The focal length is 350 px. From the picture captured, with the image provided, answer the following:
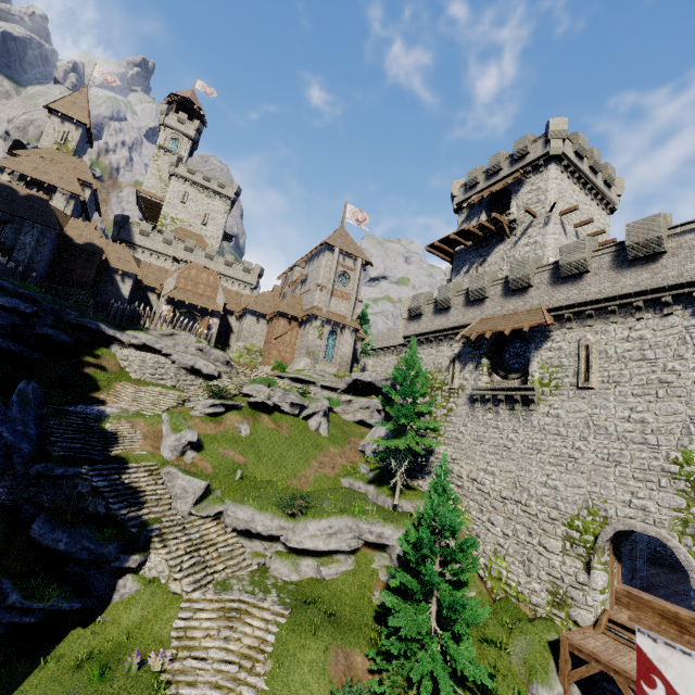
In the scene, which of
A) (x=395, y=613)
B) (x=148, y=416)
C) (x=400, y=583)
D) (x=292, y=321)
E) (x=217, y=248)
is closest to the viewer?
(x=395, y=613)

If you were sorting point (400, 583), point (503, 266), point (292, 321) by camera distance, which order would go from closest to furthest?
point (400, 583) → point (503, 266) → point (292, 321)

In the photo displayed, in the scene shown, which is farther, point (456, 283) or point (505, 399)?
point (456, 283)

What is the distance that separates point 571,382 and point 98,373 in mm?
30781

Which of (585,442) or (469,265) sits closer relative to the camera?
(585,442)

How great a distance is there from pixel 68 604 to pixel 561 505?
69.7 ft

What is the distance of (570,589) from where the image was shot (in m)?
15.2

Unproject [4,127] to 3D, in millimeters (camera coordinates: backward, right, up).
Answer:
(-75625, -74562, 47856)

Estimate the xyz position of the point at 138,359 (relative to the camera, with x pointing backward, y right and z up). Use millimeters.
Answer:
(-28188, -16957, -1013)

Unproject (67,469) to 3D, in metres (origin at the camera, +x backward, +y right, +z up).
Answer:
(-15.99, -12.87, -5.62)

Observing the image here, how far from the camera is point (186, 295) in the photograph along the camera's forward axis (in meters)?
38.3

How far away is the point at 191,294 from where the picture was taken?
127ft

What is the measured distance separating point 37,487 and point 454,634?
19056 millimetres

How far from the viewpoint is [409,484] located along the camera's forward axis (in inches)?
932

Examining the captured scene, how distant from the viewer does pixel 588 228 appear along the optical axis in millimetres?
30109

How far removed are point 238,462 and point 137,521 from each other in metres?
7.35

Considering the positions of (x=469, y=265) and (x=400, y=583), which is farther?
(x=469, y=265)

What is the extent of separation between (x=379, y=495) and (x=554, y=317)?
1483 centimetres

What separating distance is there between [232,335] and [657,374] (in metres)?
40.0

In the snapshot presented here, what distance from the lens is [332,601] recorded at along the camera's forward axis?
48.9ft

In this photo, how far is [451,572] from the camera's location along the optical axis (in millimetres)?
12445

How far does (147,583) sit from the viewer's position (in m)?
14.5

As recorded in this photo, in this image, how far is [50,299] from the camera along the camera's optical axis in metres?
23.8
